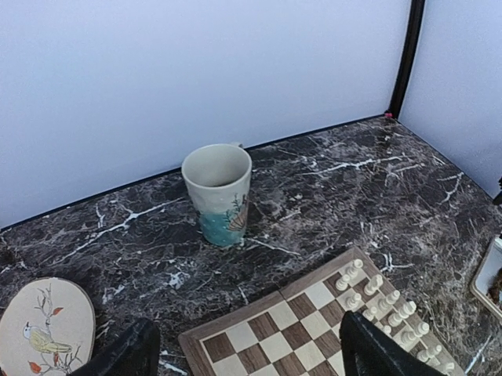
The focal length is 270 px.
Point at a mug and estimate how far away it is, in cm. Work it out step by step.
Position in the image: (215, 170)
Edges: (209, 145), (241, 238)
Size in the image = √((241 - 209)² + (238 - 145)²) = 98 px
Physical size ≈ 15.1 cm
Distance from the camera = focal length × physical size / size in the image = 270 × 15.1 / 98 = 41.6 cm
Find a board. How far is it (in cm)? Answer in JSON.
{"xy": [283, 334], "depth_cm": 29.0}
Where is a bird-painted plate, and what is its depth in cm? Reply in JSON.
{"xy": [48, 323], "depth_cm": 29.9}
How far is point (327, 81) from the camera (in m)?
0.606
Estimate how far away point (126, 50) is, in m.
0.389
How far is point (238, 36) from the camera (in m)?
0.454
